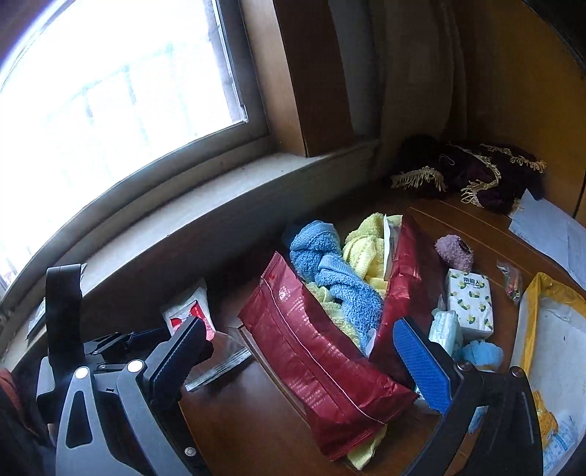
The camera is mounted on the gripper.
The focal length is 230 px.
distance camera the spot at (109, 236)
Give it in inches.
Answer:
10.3in
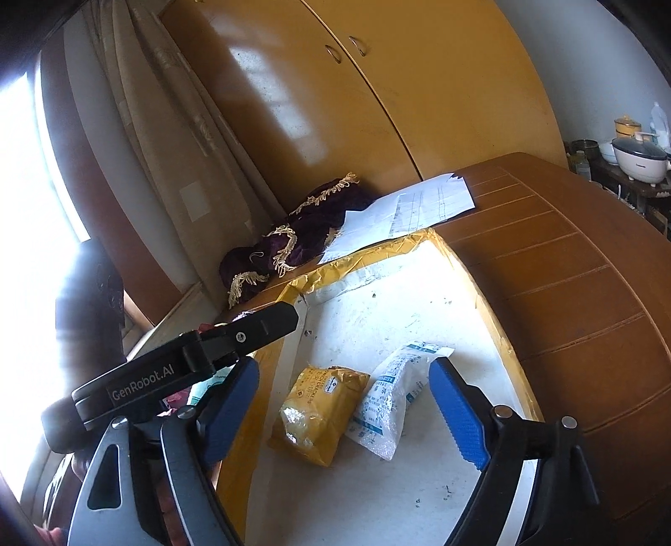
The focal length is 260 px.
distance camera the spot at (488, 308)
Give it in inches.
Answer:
5.6in
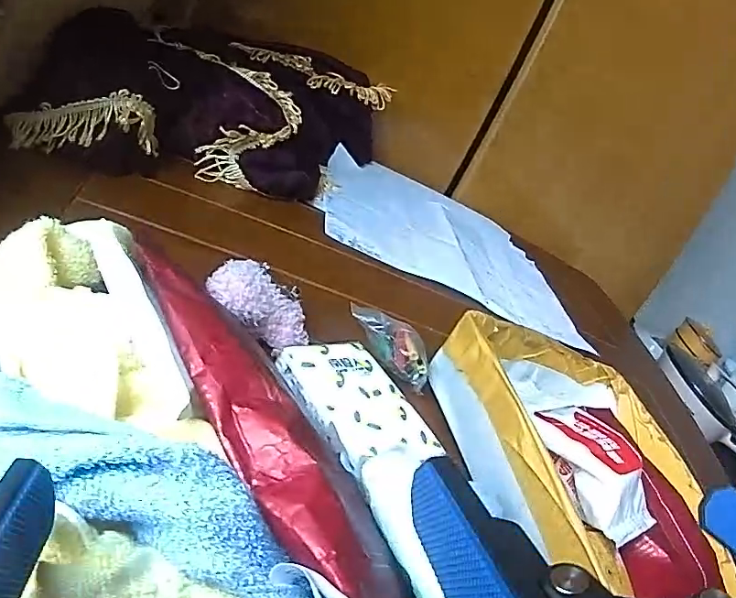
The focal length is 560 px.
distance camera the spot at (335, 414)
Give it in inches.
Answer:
9.0in
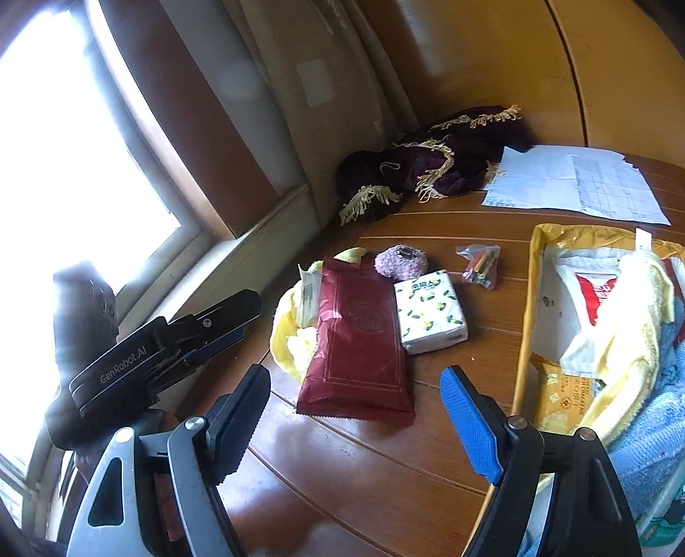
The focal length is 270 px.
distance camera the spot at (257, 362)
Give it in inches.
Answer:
12.1in
